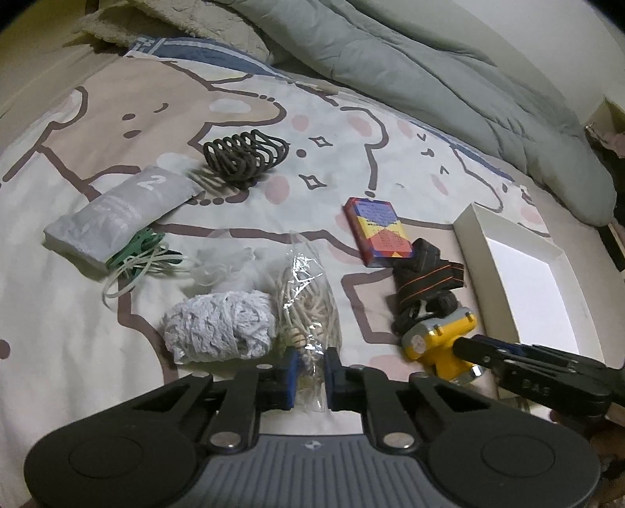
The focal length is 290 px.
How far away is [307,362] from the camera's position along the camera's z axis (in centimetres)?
13.0

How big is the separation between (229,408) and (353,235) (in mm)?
273

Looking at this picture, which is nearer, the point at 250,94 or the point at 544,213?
the point at 250,94

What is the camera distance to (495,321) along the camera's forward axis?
0.296 meters

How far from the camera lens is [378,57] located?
1.993 feet

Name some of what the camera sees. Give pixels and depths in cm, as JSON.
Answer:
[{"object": "colourful card box", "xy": [380, 231], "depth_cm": 32.0}, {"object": "open white box", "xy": [470, 223], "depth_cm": 37.6}, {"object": "headlamp", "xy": [431, 341], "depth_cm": 22.7}, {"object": "grey duvet", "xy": [431, 66], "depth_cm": 64.5}, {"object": "dark spiral clip", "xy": [246, 156], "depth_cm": 29.9}]

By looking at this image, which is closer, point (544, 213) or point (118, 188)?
point (118, 188)

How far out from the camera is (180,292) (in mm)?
219

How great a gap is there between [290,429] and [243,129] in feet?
1.247

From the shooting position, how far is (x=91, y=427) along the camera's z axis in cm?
4.9

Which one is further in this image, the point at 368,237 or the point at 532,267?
the point at 532,267

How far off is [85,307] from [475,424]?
0.799ft

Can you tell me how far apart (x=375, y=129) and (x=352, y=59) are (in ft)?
0.899

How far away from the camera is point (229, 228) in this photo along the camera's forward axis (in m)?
0.275

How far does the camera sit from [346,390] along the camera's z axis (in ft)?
0.307

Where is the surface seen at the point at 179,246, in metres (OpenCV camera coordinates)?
(-0.120, -0.009, 0.247)

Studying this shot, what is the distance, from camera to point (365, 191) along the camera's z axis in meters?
0.386

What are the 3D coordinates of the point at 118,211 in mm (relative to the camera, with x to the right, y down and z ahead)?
(-163, -40, 206)
